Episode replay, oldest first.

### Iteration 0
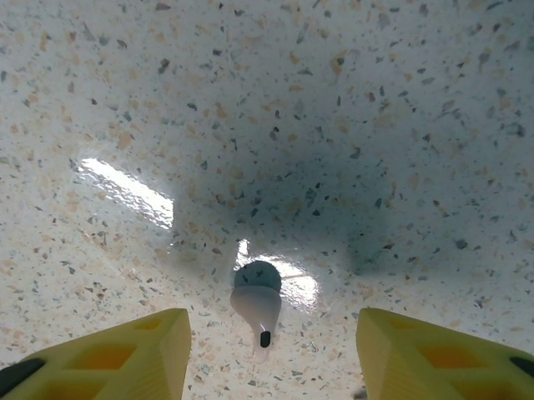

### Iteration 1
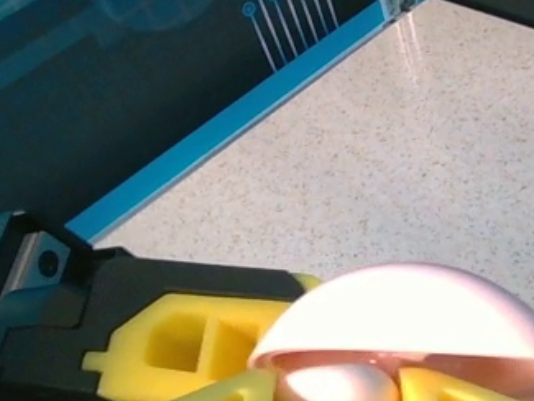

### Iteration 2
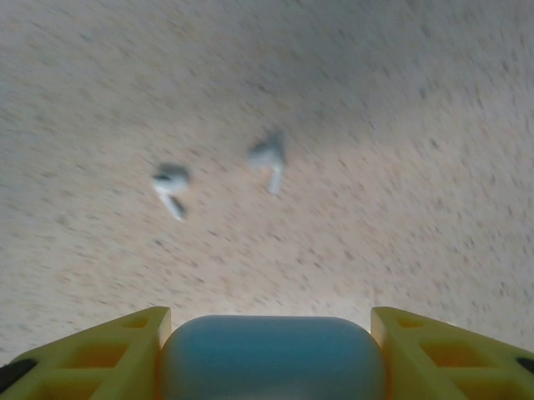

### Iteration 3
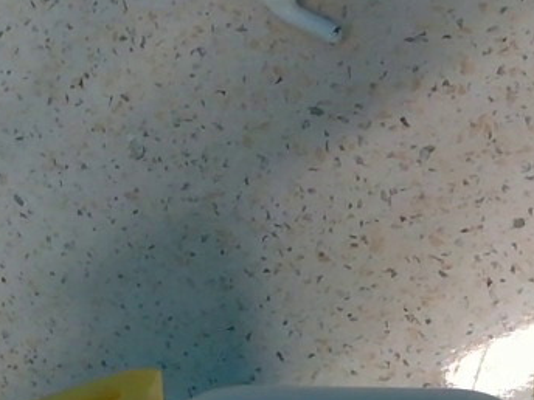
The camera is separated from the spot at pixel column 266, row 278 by 22.7 cm.
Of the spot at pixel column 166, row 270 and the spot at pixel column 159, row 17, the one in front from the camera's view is the spot at pixel column 159, row 17.
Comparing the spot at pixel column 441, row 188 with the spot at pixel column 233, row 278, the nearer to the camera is the spot at pixel column 441, row 188.
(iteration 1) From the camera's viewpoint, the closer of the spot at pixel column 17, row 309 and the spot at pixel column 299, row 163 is the spot at pixel column 17, row 309.
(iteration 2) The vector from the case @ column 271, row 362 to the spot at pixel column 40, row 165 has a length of 23.1 cm.
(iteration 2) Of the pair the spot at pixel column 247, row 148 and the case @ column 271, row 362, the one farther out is the spot at pixel column 247, row 148.
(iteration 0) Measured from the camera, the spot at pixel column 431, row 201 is 9.8 cm away.
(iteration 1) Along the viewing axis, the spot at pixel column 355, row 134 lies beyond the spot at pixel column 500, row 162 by 9.7 cm.
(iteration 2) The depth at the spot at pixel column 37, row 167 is 22.7 cm.
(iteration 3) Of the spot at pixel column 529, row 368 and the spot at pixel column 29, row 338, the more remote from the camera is the spot at pixel column 29, row 338.
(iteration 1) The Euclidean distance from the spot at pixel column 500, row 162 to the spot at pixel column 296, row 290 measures 52.8 cm.
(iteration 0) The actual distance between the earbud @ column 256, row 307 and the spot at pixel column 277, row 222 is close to 2.8 cm.
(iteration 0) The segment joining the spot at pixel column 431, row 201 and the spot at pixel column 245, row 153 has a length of 5.8 cm.
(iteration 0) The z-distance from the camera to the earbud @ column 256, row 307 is 10.3 cm.
